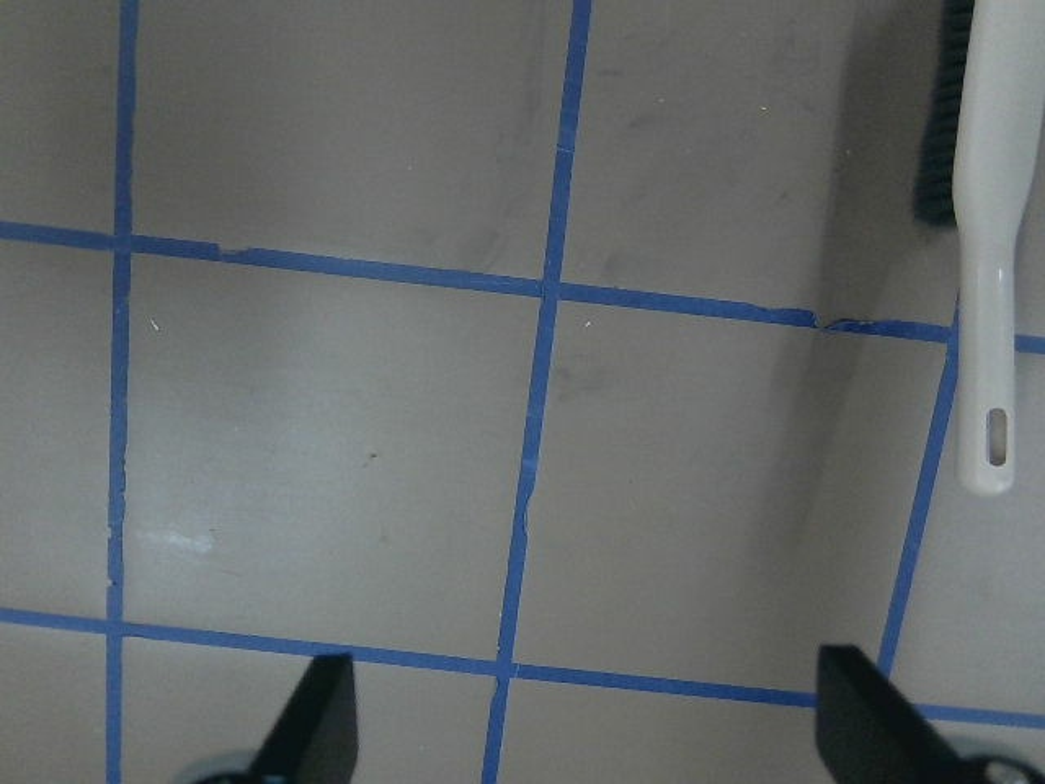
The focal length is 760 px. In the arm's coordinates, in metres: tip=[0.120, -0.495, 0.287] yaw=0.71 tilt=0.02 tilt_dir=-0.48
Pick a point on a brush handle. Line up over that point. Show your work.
Brush handle: pixel (1003, 90)
Where the gripper would land: (547, 434)
Offset right in the picture ~ 0.218 m
Offset up in the picture ~ 0.172 m
Picture right, in the arm's axes = (cos(yaw), sin(yaw)) = (cos(0.71), sin(0.71)) = (0.758, 0.652)
Picture up, in the arm's axes = (-sin(yaw), cos(yaw)) = (-0.652, 0.758)
Move = offset right * picture right + offset up * picture up = 0.218 * (0.758, 0.652) + 0.172 * (-0.652, 0.758) = (0.053, 0.273) m
Target = tip + move = (0.120, -0.495) + (0.053, 0.273) = (0.173, -0.222) m
Length of the move = sqrt(0.053**2 + 0.273**2) = 0.278 m
Lined up already (within 0.02 m)? 0.278 >= 0.02, so no
